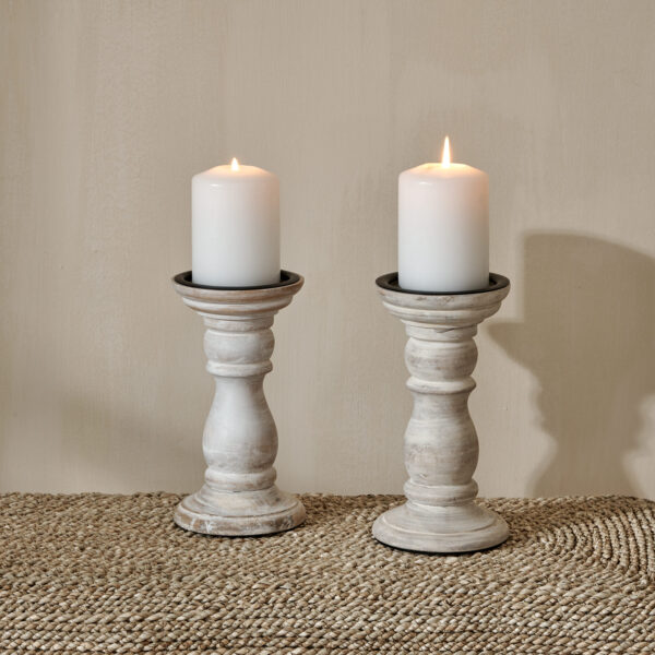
From end to end, how long is the shorter candlestick holder at 441,421? In m, please. A rough figure will do.

0.2

Verify: width of the white pillar candle at 443,227 > 0.03 meters?

yes

How long is the circular base rim at 238,522 in actual size? In m, please. A rough figure will do.

0.1

